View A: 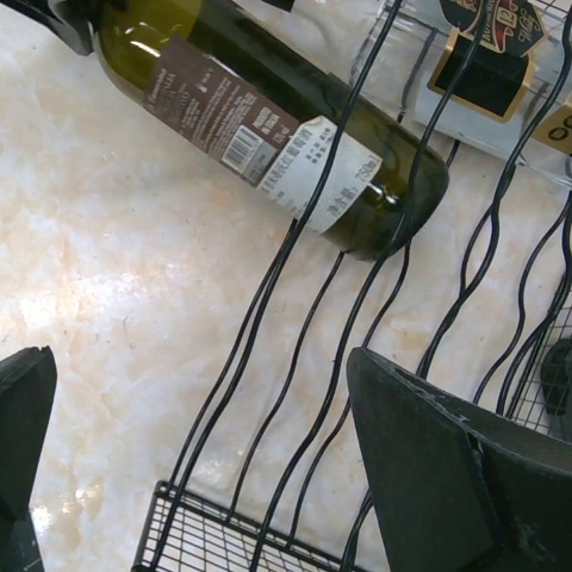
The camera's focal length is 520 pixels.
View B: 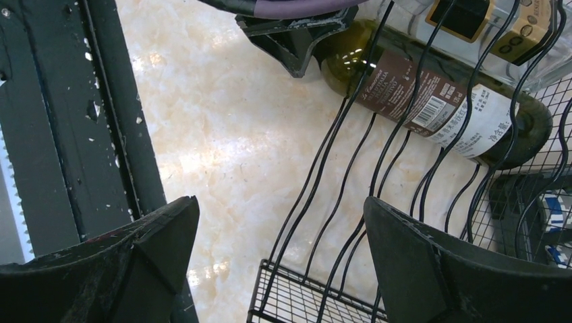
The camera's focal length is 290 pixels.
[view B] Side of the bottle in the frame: right.
